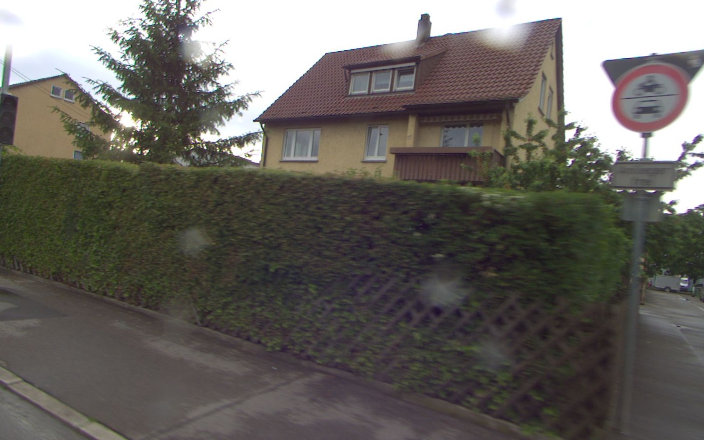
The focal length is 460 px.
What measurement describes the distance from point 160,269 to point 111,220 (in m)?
1.33

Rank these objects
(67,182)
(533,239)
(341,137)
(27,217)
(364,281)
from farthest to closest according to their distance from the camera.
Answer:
(341,137) > (27,217) > (67,182) > (364,281) > (533,239)

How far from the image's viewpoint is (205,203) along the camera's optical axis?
5.69 metres

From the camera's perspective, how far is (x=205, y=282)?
569 centimetres

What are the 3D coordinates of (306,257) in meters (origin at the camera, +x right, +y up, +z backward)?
(-0.48, -0.38, -4.86)

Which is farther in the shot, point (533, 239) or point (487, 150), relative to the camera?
point (487, 150)

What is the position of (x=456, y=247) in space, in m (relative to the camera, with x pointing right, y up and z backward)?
(0.92, -0.23, -4.14)

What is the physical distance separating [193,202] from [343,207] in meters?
2.24

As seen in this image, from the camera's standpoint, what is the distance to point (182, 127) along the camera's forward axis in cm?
1140

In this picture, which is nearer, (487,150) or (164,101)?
(164,101)

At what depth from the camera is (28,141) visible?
39.4 meters

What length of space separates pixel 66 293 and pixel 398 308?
19.1ft

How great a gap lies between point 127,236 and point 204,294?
1.82 meters

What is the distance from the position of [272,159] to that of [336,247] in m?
18.3

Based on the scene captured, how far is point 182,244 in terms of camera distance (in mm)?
5953

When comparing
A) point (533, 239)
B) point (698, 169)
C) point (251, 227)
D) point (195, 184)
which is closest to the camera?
point (533, 239)

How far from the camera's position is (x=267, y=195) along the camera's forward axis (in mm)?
5182

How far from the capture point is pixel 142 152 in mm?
11823

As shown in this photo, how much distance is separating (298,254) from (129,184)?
3177 mm

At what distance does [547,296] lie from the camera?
12.3 feet

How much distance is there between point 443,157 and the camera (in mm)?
15993

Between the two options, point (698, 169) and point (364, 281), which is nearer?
point (364, 281)

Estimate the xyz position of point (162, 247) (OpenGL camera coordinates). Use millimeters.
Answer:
(-2558, -367, -6168)
